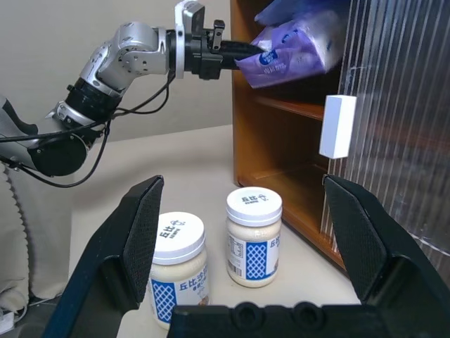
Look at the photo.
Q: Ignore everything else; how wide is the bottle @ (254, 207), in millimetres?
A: 50 millimetres
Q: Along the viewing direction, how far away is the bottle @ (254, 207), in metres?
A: 0.26 metres
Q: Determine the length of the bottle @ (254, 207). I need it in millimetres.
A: 100 millimetres
